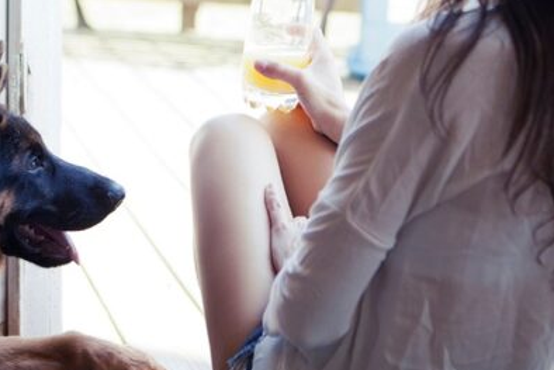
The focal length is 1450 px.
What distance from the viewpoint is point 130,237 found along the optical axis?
3.85 meters

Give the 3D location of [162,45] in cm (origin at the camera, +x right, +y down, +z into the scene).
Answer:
(-53, -64, 668)

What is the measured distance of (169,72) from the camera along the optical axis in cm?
600

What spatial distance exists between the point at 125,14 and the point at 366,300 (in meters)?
5.91

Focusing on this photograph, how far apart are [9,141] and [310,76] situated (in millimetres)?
516

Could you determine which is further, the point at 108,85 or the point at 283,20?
the point at 108,85

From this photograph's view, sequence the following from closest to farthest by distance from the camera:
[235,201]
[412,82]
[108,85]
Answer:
[412,82] < [235,201] < [108,85]

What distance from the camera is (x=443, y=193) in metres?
1.87

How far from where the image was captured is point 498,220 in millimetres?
1880

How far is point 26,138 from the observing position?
240 cm

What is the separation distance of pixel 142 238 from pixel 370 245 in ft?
6.70

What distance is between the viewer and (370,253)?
1.85 m

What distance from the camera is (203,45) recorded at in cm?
672

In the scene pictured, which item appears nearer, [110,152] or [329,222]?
[329,222]

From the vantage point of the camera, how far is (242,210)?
2224mm

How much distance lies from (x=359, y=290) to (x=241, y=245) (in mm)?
373

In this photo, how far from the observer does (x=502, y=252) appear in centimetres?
189

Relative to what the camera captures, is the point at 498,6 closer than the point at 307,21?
Yes

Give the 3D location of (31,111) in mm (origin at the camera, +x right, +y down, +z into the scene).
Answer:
(-467, -138, 2733)

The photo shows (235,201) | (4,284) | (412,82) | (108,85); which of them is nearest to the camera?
(412,82)

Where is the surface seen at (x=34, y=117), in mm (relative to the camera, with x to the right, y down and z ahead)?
(-464, -128, 2748)

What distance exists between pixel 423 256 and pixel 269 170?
462 mm

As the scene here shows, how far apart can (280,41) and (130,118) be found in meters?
2.88
